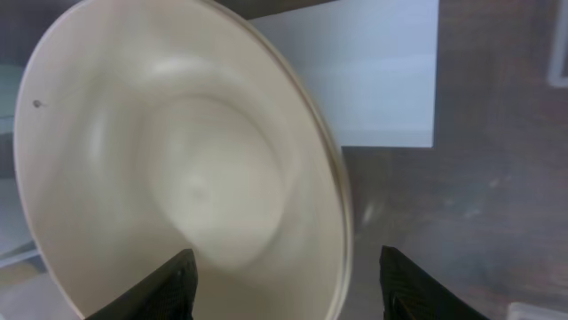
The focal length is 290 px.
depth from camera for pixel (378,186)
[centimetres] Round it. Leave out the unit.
15
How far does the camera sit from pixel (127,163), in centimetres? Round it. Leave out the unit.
20
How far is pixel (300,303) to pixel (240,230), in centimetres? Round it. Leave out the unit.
6
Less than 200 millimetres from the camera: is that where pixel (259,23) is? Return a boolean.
true
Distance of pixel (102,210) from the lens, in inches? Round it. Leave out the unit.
8
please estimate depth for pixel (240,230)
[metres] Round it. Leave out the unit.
0.18
